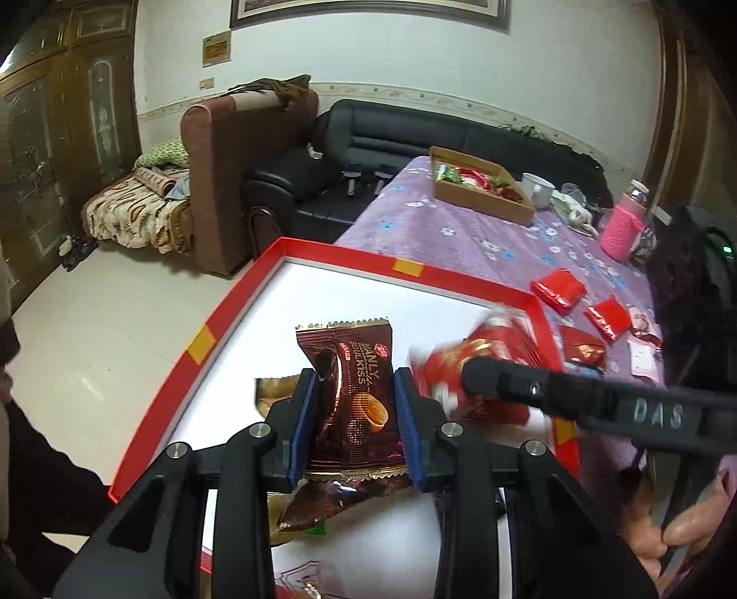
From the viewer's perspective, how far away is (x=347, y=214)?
116.8 centimetres

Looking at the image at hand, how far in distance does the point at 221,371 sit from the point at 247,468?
0.138m

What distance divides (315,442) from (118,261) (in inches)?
85.88

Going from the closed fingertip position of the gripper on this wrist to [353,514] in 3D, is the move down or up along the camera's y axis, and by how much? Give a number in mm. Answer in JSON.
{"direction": "down", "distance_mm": 78}

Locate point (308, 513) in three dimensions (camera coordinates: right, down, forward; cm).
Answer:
(-1.8, 8.1, 8.7)

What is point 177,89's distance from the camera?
1.606 m

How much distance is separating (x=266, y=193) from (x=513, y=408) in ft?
4.213

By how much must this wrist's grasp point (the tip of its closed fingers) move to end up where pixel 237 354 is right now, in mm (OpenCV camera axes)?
(-84, 3, 60)

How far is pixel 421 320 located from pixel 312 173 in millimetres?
1248

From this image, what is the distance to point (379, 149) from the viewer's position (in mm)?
1392

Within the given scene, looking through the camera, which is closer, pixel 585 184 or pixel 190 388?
pixel 190 388

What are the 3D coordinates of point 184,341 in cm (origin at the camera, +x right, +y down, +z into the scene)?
(-76.5, 17.6, 110.7)

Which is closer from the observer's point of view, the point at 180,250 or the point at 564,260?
the point at 564,260

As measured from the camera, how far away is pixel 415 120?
4.302 feet

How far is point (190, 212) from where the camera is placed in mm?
1174

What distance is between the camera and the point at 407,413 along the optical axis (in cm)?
8.5

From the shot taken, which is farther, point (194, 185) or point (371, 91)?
point (371, 91)

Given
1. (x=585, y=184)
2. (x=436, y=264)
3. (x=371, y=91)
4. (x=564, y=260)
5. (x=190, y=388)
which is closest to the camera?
(x=190, y=388)

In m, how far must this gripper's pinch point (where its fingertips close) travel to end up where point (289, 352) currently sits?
0.081

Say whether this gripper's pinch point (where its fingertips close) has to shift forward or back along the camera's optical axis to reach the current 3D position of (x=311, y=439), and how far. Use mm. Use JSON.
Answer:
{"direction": "back", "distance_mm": 40}

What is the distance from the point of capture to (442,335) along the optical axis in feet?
0.731

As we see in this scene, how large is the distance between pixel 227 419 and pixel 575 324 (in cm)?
36.0

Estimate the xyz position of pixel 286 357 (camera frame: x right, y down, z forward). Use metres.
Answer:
(-0.048, 0.039, 0.193)

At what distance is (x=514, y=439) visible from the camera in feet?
0.509

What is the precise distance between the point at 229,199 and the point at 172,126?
1.780 m

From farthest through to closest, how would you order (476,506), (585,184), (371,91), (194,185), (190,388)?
(371,91)
(585,184)
(194,185)
(190,388)
(476,506)

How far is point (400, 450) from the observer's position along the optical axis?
94 mm
